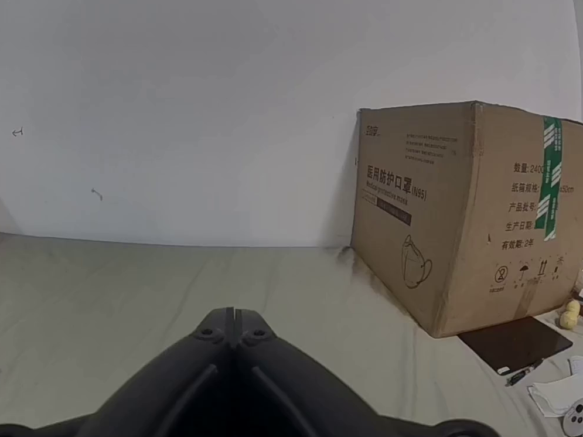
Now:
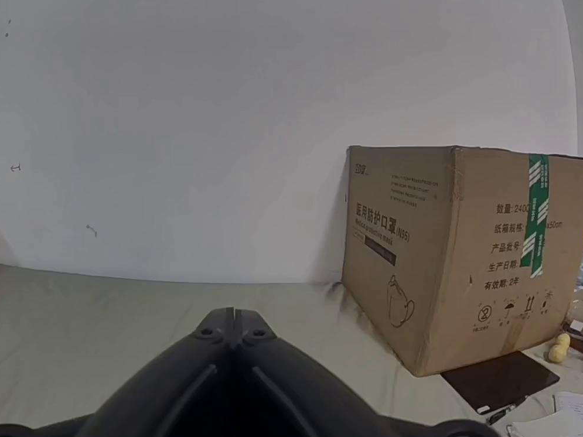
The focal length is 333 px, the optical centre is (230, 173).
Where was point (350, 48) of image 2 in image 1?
[361, 11]
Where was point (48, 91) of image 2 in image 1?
[51, 52]
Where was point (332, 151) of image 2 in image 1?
[342, 115]
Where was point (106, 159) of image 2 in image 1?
[112, 120]
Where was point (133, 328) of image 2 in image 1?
[144, 291]
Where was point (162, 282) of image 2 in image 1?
[169, 245]
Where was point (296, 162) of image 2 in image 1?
[306, 123]
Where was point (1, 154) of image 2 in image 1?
[2, 119]
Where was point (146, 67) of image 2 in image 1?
[154, 26]
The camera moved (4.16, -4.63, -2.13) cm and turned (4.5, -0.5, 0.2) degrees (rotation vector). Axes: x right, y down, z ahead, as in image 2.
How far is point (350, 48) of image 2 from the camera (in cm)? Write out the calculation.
In image 1: (361, 11)
Lens distortion: too large to triangulate
Depth by eye ≈ 111.2 cm
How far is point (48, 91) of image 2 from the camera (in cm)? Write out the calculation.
In image 1: (51, 52)
Lens distortion: too large to triangulate
Depth by eye ≈ 112.6 cm
